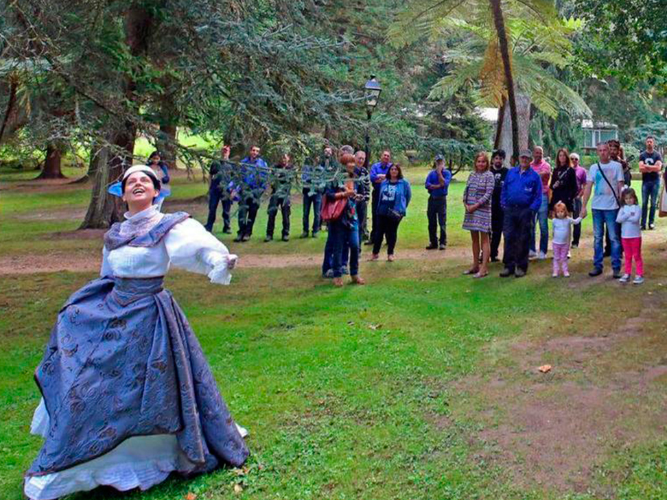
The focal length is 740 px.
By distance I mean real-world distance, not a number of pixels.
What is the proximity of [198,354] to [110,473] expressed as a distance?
35.2 inches

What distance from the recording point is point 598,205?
10.1 m

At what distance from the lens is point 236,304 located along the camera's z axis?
1015 centimetres

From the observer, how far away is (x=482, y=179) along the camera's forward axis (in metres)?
10.7

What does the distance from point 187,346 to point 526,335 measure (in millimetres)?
4434

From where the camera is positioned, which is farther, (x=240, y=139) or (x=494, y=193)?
(x=494, y=193)

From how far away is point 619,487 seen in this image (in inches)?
177

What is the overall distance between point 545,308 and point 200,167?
4.43 m

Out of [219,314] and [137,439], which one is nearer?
[137,439]

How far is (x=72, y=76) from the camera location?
8431 millimetres

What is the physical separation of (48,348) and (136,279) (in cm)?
72

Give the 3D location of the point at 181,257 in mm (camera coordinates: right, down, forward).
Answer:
(-925, 46, 4485)

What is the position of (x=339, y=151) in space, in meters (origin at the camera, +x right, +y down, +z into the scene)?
(0.08, -1.28, 9.56)

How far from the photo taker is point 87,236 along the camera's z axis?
55.8 ft

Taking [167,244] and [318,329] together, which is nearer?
[167,244]

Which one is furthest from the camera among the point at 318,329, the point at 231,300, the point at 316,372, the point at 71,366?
the point at 231,300

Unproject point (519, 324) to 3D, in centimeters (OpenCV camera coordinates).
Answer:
(209, 84, 832)

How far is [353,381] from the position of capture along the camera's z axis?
6545 mm

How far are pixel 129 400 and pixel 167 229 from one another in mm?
1059

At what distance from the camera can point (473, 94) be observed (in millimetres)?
11931

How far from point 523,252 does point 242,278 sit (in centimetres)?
438

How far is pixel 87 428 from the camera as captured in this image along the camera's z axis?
4325 millimetres

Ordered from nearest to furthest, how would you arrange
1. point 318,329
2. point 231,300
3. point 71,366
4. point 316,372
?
point 71,366
point 316,372
point 318,329
point 231,300
